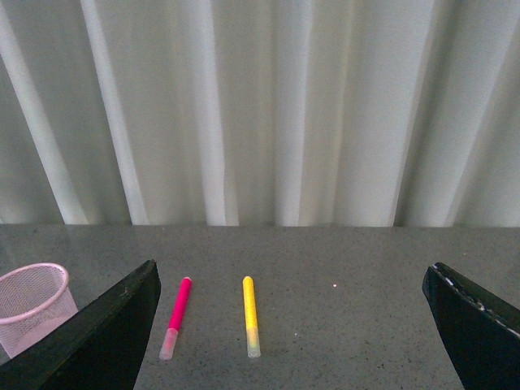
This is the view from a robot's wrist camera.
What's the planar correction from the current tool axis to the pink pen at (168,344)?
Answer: Move 0.124 m left and 0.293 m down.
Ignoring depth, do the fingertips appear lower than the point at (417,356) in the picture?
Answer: No.
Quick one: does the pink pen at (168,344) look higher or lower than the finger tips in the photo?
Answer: The pink pen at (168,344) is lower in the photo.
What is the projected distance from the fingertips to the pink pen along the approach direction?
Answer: Roughly 0.183 m.
